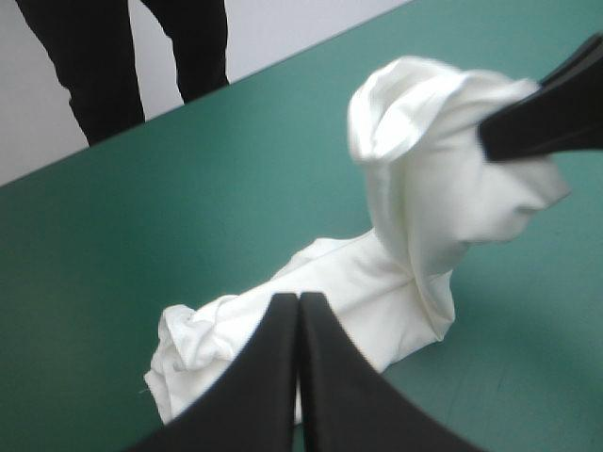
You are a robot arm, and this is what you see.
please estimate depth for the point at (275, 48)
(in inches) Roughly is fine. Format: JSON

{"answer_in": 68}

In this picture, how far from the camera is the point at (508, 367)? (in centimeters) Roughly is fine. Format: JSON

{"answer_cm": 43}

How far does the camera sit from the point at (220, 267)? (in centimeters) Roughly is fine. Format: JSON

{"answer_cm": 50}

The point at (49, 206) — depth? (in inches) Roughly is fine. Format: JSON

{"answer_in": 22}

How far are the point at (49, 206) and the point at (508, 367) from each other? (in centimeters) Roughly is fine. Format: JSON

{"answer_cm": 52}

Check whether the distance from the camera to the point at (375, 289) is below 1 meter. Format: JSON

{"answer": true}

